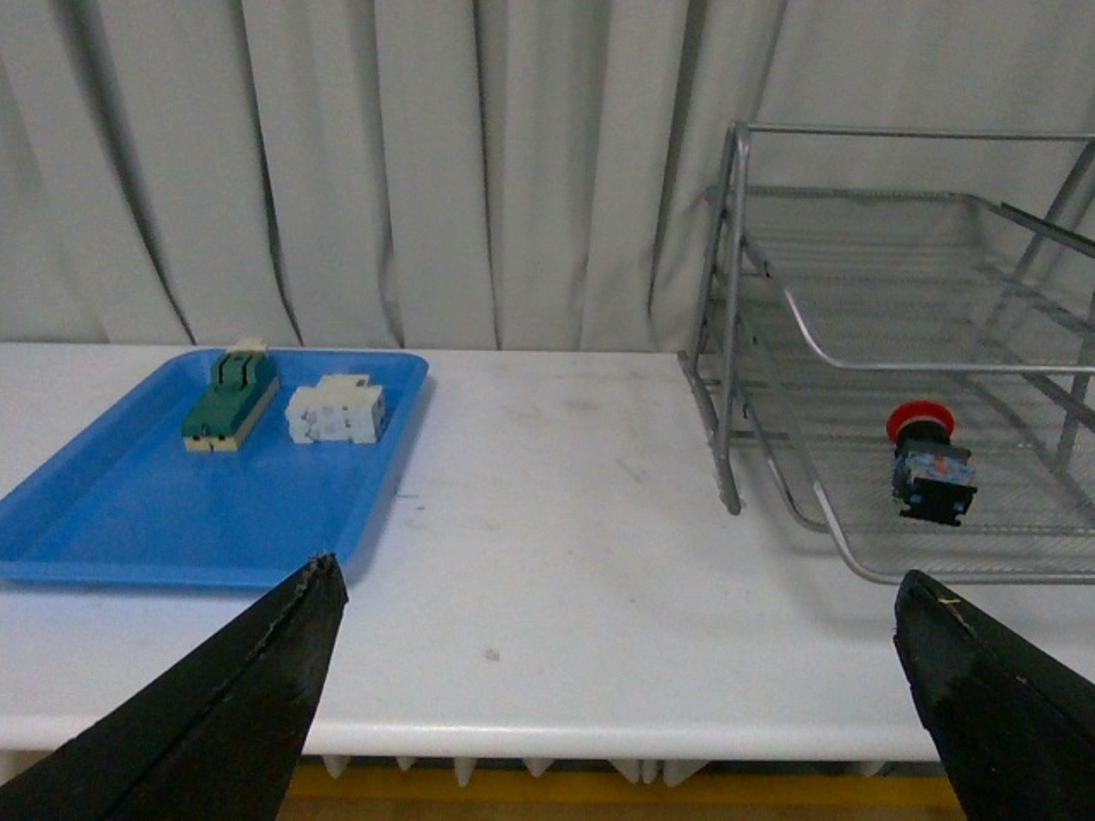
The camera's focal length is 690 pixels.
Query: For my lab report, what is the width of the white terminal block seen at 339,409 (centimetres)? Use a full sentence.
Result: The white terminal block seen at 339,409 is approximately 8.3 centimetres in width.
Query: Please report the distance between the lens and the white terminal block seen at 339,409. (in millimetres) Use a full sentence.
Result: The depth of the white terminal block seen at 339,409 is 590 millimetres.
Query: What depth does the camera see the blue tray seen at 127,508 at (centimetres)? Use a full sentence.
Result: The distance from the camera to the blue tray seen at 127,508 is 52.6 centimetres.
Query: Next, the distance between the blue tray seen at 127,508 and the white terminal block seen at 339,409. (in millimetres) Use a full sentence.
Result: The 3D distance between the blue tray seen at 127,508 and the white terminal block seen at 339,409 comes to 178 millimetres.
